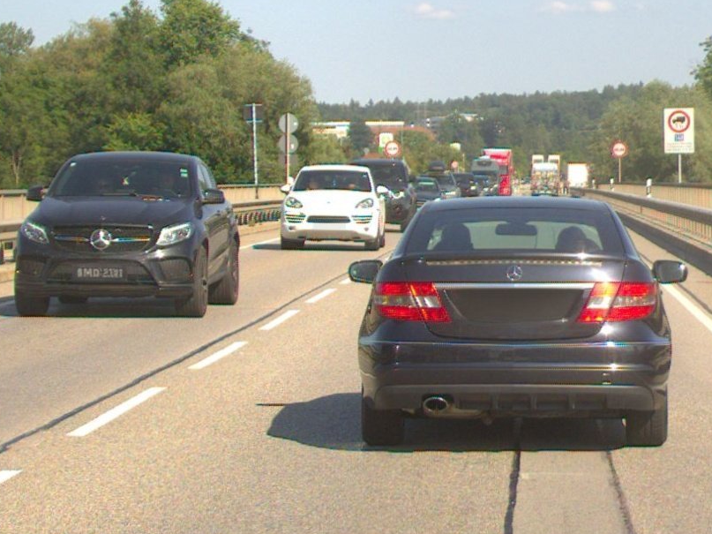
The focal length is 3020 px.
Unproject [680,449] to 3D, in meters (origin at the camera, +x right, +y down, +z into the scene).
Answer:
(1.70, 0.95, 15.83)

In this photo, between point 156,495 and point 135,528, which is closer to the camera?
point 135,528

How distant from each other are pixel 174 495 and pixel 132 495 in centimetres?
20

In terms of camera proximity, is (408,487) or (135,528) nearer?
(135,528)

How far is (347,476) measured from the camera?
15484mm

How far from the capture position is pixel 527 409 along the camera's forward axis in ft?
50.4

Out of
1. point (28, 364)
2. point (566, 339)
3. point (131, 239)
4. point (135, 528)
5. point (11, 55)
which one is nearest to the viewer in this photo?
point (135, 528)

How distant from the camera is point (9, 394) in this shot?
67.0ft

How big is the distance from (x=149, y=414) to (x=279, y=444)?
216 cm

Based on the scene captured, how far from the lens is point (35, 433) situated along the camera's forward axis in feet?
58.4

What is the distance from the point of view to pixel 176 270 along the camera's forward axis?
31.3m

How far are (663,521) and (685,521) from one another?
0.09 metres

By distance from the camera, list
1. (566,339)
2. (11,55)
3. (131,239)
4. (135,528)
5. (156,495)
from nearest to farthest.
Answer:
(135,528)
(156,495)
(566,339)
(131,239)
(11,55)

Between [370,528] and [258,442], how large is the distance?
4.00 metres

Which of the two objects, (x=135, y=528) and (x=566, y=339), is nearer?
(x=135, y=528)

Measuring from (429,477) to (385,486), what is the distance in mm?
577

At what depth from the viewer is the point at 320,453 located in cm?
1659

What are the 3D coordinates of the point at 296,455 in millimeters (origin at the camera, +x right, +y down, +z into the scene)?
(-322, 1015, 16501)

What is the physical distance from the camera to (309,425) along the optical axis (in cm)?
1849

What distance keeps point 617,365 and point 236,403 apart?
16.7 feet

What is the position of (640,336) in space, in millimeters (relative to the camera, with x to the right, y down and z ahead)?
(1451, 353, 15433)

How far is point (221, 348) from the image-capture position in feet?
87.2

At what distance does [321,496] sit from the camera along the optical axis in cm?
1458
